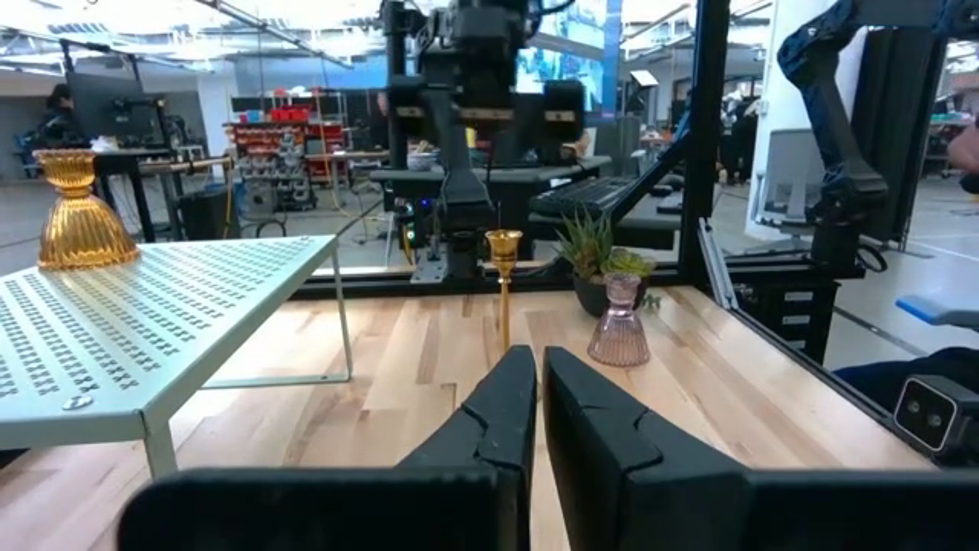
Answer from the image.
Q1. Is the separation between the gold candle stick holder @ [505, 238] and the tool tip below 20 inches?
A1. yes

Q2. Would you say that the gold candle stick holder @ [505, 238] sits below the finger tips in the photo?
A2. No.

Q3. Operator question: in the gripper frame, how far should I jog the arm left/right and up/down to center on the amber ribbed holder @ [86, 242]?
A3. The sideways and vertical offset from the gripper's axis to the amber ribbed holder @ [86, 242] is 12.6 inches to the left and 1.8 inches down.

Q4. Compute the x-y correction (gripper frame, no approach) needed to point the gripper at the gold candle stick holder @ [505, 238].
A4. It's 0.1 inches to the left and 2.0 inches down.

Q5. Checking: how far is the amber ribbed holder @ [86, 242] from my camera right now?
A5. 14.7 inches or so.

